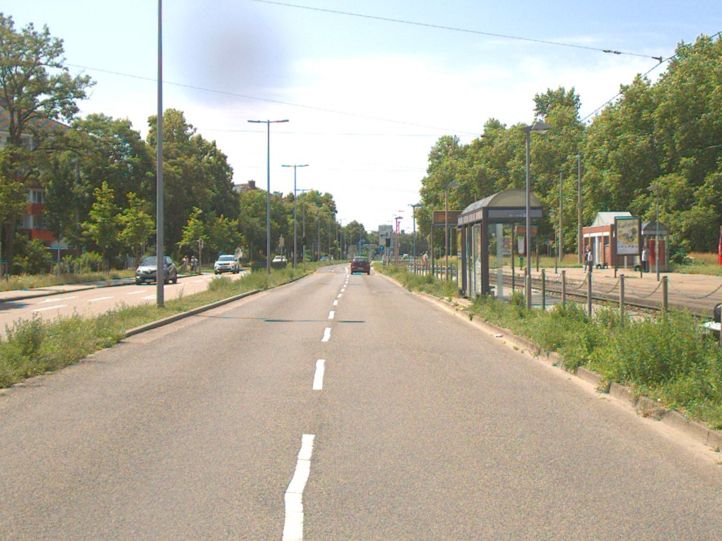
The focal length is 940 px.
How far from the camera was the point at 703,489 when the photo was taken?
624cm

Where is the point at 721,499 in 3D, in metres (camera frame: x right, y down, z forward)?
(2.34, 1.42, 6.04)

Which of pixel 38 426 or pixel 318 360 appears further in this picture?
pixel 318 360

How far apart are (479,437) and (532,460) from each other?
3.18ft

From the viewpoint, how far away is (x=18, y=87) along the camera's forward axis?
5661 cm

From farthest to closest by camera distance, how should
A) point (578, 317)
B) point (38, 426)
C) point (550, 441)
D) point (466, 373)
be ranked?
1. point (578, 317)
2. point (466, 373)
3. point (38, 426)
4. point (550, 441)

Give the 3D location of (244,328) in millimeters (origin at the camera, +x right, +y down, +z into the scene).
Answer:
(-2309, 1102, 18954)

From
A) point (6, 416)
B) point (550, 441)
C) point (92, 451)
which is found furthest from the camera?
point (6, 416)

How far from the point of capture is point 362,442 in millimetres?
7802

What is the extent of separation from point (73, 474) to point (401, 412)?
3.56 meters

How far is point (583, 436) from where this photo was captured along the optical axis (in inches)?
323

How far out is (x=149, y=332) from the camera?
1809 cm

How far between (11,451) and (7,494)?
4.91ft

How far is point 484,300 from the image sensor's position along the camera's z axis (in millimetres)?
24560

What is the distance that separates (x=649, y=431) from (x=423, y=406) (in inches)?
93.3

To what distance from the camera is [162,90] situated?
24131mm

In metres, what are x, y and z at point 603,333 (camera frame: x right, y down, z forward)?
(3.32, 0.82, 12.79)

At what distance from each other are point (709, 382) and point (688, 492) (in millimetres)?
2816

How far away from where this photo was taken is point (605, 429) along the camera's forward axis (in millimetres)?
8398

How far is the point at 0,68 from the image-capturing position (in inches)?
2172

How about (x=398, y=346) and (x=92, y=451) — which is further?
(x=398, y=346)

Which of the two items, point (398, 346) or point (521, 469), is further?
point (398, 346)

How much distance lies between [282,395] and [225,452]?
2.91 meters
